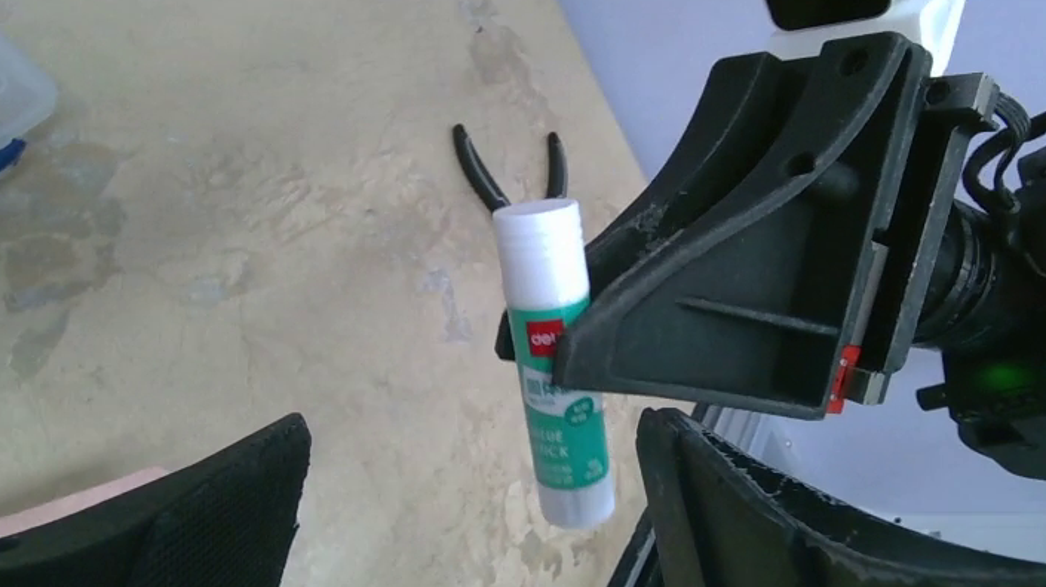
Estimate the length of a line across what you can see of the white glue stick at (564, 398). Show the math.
Real span ~ 7.8 cm
Edges: (533, 202), (585, 528)
Span in the image = sqrt((585 - 533)**2 + (528 - 202)**2) = 330 px
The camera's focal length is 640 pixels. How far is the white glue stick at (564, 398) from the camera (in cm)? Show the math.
Depth = focal length * real span / span in the image = 640 * 7.8 / 330 = 15.1 cm
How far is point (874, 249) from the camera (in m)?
0.17
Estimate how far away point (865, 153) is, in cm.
16.7
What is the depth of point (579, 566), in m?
0.50
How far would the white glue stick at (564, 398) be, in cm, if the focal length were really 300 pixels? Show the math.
Depth = focal length * real span / span in the image = 300 * 7.8 / 330 = 7.1 cm
